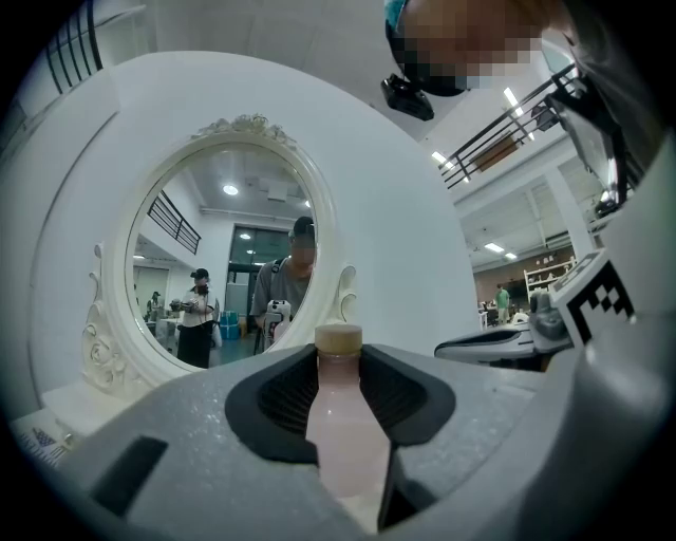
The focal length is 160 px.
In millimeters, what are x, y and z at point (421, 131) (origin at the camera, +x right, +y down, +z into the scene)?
(2155, -3516, 3067)

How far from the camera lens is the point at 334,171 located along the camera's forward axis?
46.0 cm

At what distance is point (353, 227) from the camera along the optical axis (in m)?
0.43

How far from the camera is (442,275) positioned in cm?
56.2

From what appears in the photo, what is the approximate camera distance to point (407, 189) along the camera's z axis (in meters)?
0.61

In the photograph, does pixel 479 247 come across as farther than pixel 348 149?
Yes

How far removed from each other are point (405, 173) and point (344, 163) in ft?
1.08

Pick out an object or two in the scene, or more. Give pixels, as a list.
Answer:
- container (340, 423)

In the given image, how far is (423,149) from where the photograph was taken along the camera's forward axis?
2.912 ft

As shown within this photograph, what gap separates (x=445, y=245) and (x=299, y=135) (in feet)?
2.38

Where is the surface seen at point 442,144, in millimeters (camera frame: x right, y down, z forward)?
(2895, -3459, 3305)

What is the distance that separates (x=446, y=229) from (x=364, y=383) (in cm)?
80.8

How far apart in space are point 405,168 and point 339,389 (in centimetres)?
85.6

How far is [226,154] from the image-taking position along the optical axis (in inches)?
13.86

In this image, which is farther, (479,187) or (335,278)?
(479,187)

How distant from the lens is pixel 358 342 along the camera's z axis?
10.1 centimetres

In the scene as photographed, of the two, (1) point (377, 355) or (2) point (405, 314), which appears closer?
(1) point (377, 355)

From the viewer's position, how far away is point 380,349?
0.10m
